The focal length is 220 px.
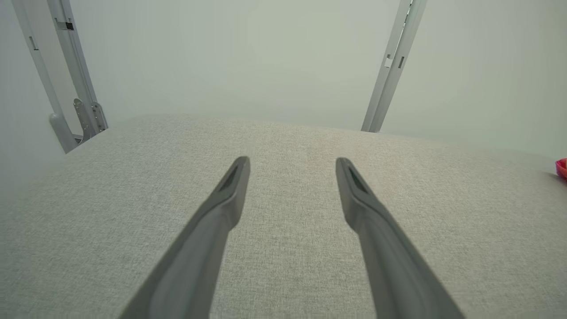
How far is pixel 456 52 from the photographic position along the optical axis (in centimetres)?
64.3

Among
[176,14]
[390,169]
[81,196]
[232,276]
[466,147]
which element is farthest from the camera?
[176,14]

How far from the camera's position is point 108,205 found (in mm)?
231

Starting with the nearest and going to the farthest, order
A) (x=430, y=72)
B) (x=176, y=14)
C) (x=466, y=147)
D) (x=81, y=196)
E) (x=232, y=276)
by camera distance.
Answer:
(x=232, y=276)
(x=81, y=196)
(x=466, y=147)
(x=176, y=14)
(x=430, y=72)

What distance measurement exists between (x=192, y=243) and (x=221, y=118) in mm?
423

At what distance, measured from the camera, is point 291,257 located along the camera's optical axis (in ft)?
0.664

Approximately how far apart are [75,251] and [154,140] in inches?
7.85

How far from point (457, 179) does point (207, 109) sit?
0.727 m

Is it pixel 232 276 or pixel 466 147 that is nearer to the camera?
pixel 232 276

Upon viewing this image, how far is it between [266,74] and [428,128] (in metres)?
0.611

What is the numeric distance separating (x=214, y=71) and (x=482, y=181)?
28.63 inches

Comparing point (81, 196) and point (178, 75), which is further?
point (178, 75)

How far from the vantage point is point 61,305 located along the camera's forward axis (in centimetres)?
15.1

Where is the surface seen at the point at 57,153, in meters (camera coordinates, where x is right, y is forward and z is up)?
(-0.734, 0.667, -0.006)

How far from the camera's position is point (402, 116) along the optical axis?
2.494 feet

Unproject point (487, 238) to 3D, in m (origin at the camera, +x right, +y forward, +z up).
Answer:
(0.236, 0.237, -0.100)

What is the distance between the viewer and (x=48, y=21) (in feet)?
1.971

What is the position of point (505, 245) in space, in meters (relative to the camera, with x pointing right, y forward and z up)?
(0.252, 0.231, -0.107)

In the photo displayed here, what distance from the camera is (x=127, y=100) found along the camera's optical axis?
2.515ft

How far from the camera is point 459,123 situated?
754 mm

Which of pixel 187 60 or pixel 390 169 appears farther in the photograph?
pixel 187 60

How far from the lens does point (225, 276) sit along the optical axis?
18.3 centimetres

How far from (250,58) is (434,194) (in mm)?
608
